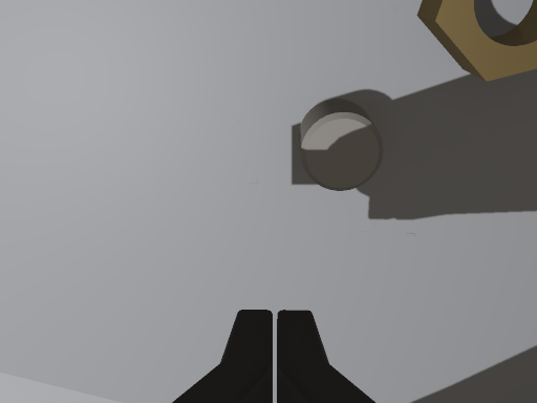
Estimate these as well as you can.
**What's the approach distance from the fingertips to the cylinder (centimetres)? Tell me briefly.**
5.9 centimetres more.

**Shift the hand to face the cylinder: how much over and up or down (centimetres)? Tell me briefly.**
Approximately 1.8 centimetres to the right and 2.9 centimetres up.

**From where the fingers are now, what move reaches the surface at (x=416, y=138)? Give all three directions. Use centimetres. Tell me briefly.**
Travel 4.6 centimetres to the right, 2.6 centimetres up and 7.9 centimetres forward.

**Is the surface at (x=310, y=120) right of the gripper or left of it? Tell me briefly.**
Confirmed: right.

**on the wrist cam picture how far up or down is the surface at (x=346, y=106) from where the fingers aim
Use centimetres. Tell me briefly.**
Move 3.9 centimetres up.

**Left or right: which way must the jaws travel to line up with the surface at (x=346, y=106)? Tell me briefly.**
The surface at (x=346, y=106)? right.

